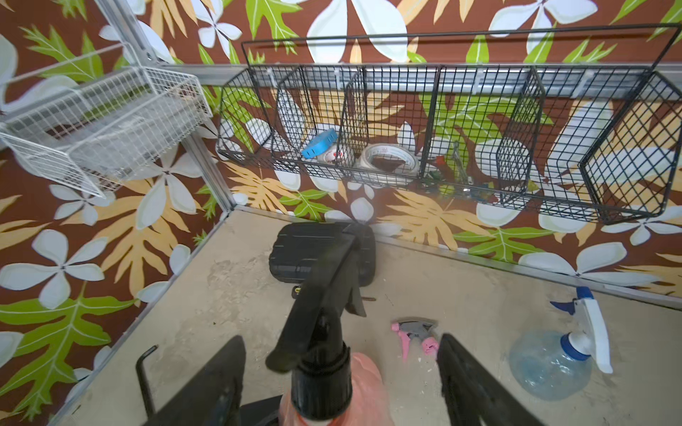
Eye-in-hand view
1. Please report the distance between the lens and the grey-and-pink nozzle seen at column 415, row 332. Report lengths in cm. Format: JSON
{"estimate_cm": 47.2}
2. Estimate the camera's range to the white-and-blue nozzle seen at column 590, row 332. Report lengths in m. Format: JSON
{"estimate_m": 0.301}
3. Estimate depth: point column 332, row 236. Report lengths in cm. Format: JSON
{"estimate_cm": 58.4}
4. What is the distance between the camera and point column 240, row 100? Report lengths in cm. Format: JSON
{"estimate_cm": 53.0}
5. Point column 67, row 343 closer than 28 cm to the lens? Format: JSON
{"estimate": false}
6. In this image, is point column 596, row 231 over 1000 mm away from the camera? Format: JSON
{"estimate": false}
